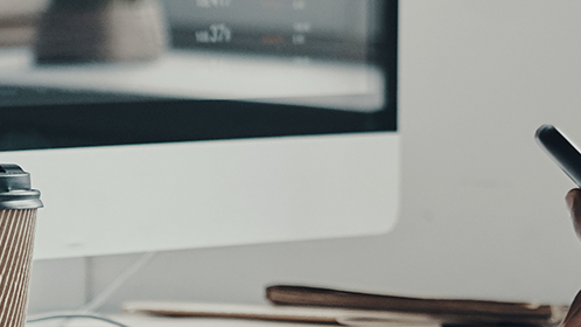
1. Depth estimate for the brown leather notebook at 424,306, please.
147 cm
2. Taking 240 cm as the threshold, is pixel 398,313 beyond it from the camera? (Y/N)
N
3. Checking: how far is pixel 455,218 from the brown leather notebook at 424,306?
33 cm
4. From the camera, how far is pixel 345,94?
143 cm
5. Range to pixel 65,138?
125 cm
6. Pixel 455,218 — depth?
179 cm
